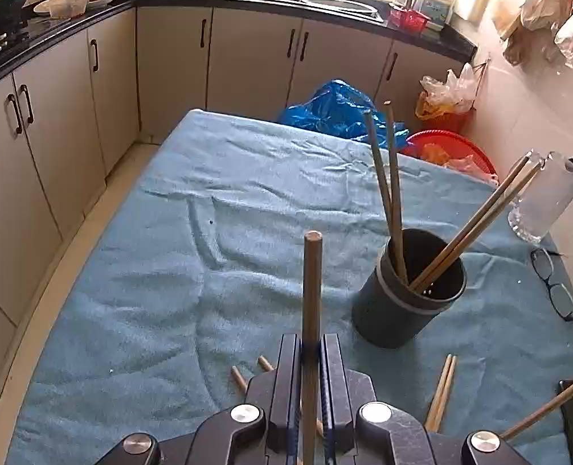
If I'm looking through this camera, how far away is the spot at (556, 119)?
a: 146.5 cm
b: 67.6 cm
b
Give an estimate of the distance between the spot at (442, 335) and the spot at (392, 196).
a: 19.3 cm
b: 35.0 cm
a
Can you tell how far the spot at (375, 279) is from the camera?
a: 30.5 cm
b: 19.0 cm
a
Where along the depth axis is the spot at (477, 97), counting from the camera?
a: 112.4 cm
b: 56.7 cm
a
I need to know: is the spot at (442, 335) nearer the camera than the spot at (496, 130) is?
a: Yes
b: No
a
